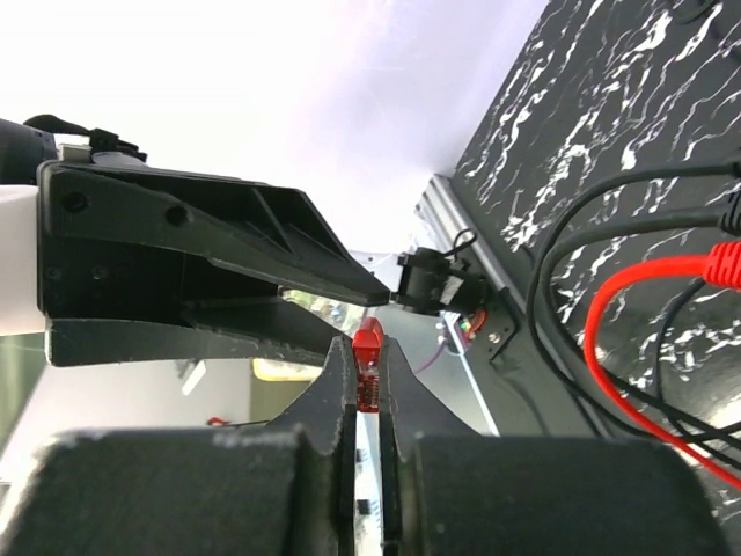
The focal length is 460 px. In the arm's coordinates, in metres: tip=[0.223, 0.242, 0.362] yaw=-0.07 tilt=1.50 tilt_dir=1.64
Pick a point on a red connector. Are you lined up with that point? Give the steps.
Red connector: pixel (368, 336)
Going straight down, the gripper lands at: (369, 342)
Offset right in the image ≈ 0.006 m
Offset up in the image ≈ -0.002 m
Image right, in the arm's axes = (cos(yaw), sin(yaw)) = (cos(-0.07), sin(-0.07)) = (0.998, -0.070)
Image up, in the arm's axes = (-sin(yaw), cos(yaw)) = (0.070, 0.998)
Move = offset right × image right + offset up × image up = 0.006 × (0.998, -0.070) + (-0.002) × (0.070, 0.998) = (0.006, -0.002) m
New position = tip + move = (0.223, 0.242) + (0.006, -0.002) = (0.229, 0.240) m
Distance to move = √(0.006² + (-0.002)²) = 0.006 m
Lined up (within 0.02 m)? 0.006 < 0.02, so yes
